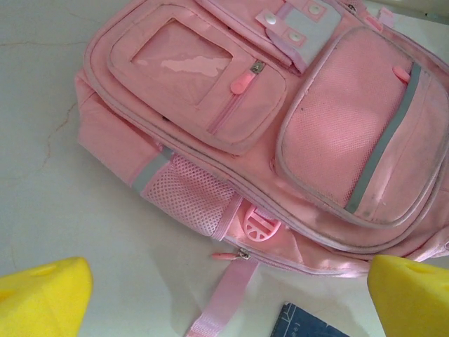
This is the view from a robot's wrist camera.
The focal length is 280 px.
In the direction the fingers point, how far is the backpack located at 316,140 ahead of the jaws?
175 mm.
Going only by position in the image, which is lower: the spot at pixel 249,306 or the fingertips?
The spot at pixel 249,306.
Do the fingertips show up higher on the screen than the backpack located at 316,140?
No.
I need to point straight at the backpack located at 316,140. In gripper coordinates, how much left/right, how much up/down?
82 mm to the right, 21 mm down.
